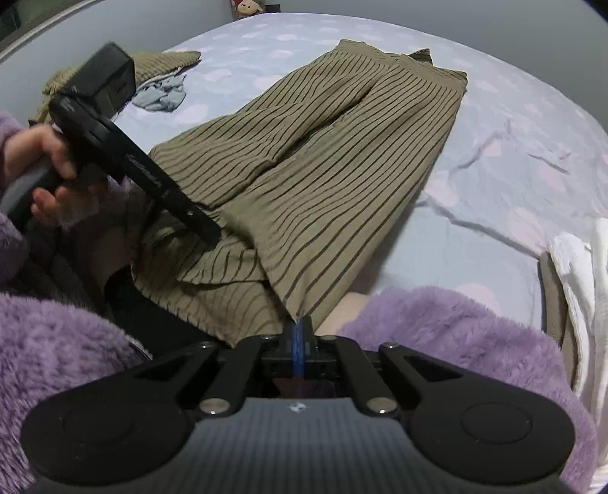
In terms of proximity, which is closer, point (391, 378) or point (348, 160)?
point (391, 378)

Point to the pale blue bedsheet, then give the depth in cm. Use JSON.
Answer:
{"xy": [505, 160], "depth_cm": 33.3}

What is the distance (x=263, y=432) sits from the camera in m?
0.047

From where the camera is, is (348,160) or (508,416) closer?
(508,416)

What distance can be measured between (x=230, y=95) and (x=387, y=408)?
51.5 cm

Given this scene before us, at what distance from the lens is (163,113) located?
426 mm

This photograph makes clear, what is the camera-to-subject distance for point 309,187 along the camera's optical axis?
263mm

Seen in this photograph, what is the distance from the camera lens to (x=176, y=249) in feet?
0.744

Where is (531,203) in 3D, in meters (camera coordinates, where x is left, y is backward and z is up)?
(-0.309, -0.288, 0.072)

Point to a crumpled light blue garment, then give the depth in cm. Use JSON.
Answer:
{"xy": [163, 95], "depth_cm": 43.3}

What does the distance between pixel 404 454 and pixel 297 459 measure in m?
0.019

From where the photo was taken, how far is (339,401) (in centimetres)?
5.7

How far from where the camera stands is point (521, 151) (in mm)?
348

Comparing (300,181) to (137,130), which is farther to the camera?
(137,130)

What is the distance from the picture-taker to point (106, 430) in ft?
0.127

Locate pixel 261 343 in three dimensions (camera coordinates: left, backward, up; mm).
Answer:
(15, -93, -30)

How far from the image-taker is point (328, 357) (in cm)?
9.0

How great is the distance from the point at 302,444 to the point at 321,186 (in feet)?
0.803

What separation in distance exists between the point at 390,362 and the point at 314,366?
2.5 centimetres
